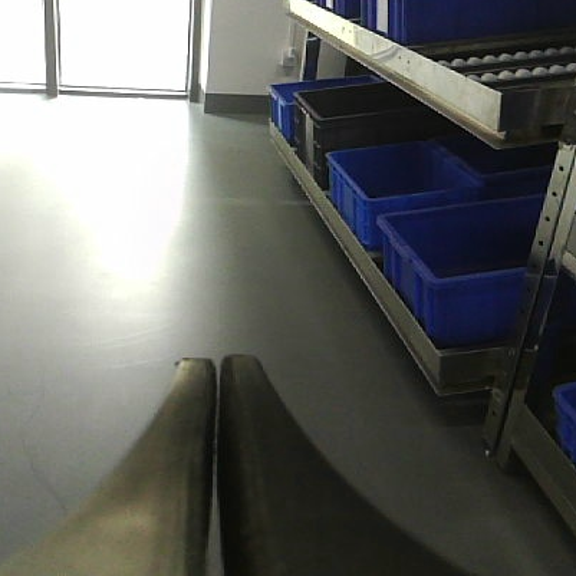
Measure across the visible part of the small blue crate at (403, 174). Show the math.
True span ≈ 34.9 cm
Edge pixels: (339, 209), (442, 155)
Apparent span = sqrt((442 - 339)^2 + (209 - 155)^2) = 116 px
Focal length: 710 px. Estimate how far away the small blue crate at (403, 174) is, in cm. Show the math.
Depth = focal length * true span / apparent span = 710 * 34.9 / 116 = 213.6 cm
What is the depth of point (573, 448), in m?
1.231
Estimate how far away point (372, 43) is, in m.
1.841
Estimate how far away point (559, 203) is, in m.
1.267
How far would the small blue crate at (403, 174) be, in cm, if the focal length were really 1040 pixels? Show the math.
Depth = focal length * true span / apparent span = 1040 * 34.9 / 116 = 312.9 cm
